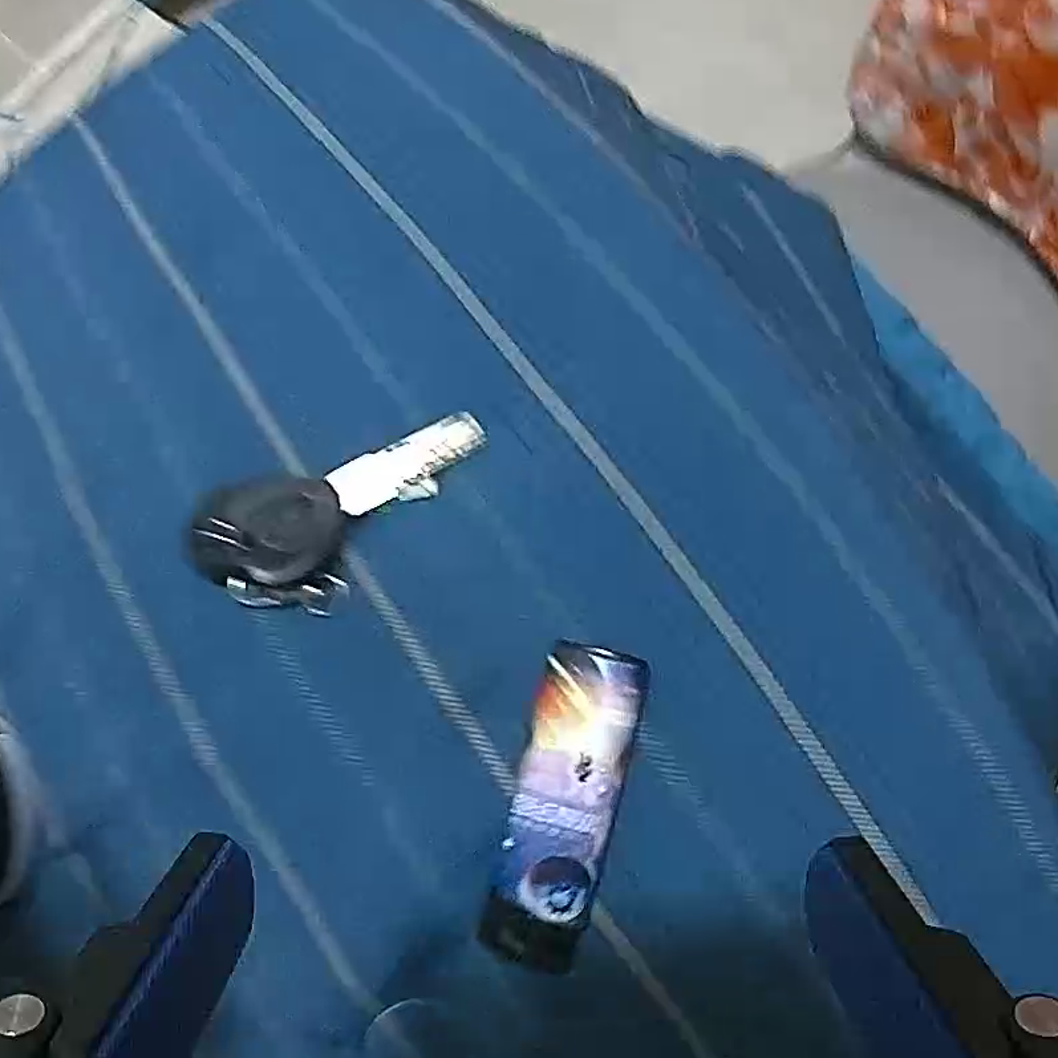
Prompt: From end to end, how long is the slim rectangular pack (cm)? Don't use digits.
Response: eight centimetres

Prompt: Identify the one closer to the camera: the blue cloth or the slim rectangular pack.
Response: the slim rectangular pack

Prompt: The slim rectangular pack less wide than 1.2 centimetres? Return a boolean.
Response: false

